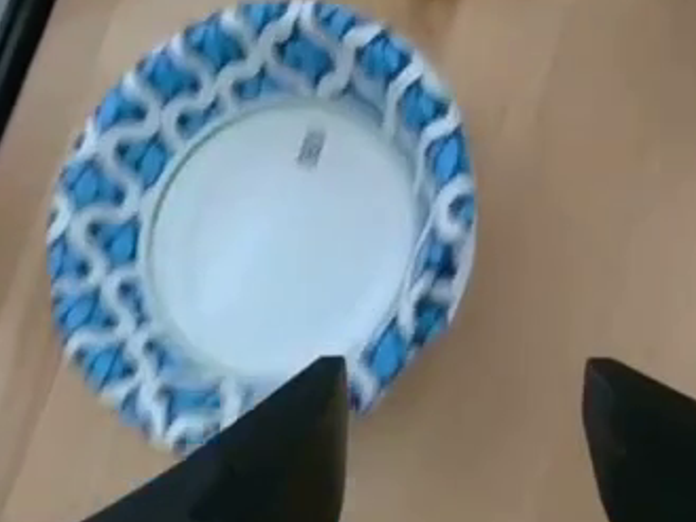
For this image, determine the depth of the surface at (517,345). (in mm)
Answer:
262 mm
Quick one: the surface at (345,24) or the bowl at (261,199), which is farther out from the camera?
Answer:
the bowl at (261,199)
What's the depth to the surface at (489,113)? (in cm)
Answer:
28.5 cm
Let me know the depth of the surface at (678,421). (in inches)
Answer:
3.1 in
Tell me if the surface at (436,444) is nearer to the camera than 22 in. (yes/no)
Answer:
yes
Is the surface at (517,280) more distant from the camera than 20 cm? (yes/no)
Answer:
yes
